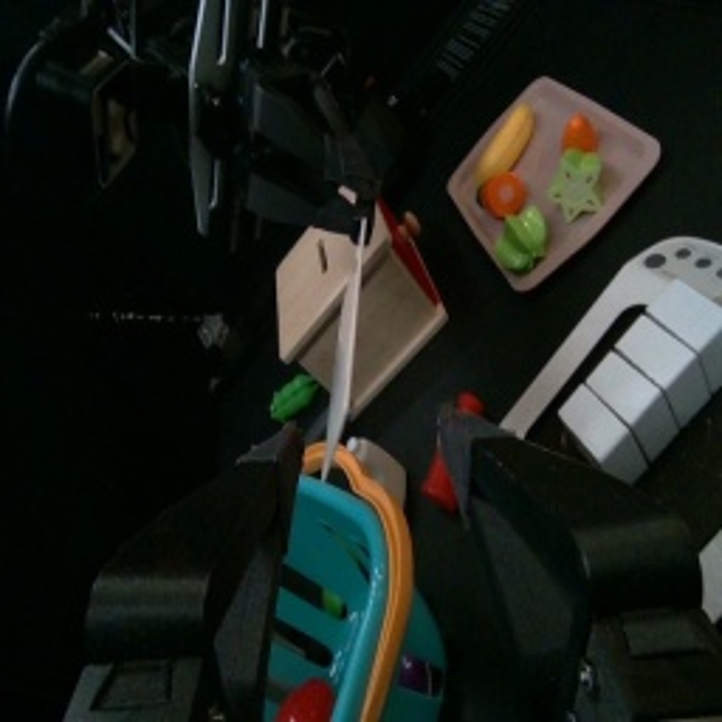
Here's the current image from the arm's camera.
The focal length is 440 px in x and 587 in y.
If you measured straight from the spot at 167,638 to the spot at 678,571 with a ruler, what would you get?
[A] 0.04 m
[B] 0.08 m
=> B
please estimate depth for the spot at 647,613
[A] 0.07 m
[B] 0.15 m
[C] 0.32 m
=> A
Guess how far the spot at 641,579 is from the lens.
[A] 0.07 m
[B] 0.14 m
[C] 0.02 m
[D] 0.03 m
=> A
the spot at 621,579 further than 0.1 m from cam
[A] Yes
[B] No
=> B
